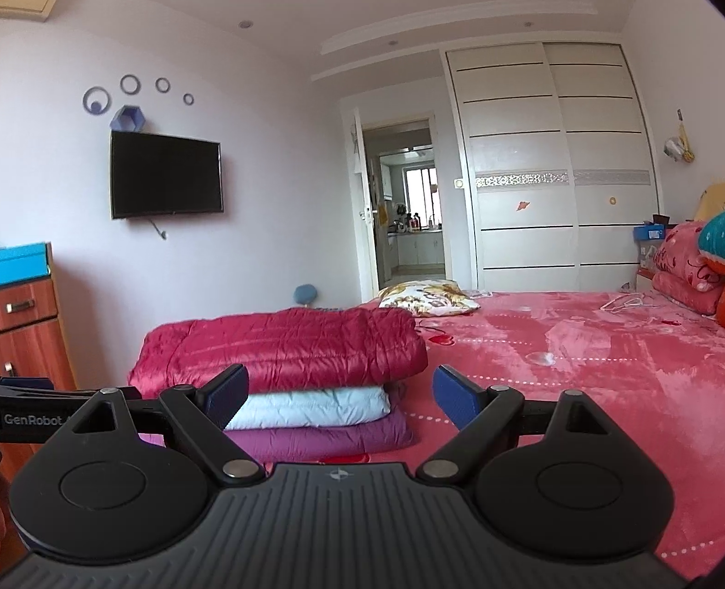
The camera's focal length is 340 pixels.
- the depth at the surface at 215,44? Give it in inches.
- around 68.4 in
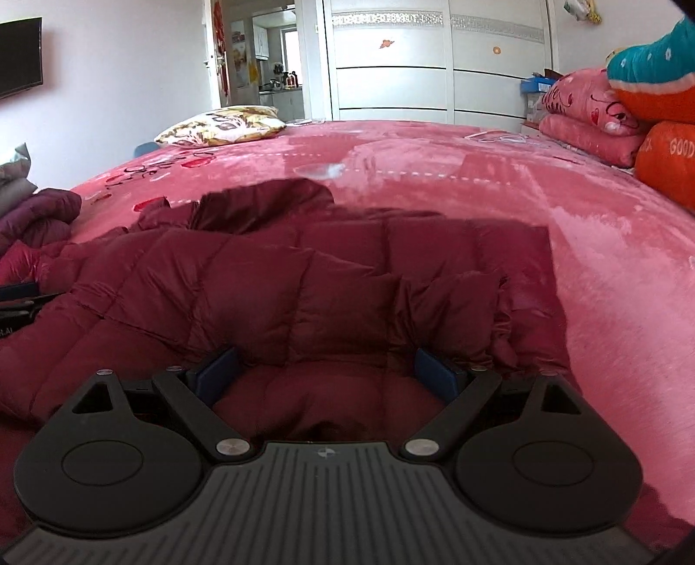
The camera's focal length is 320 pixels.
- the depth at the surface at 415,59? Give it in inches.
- around 67.8 in
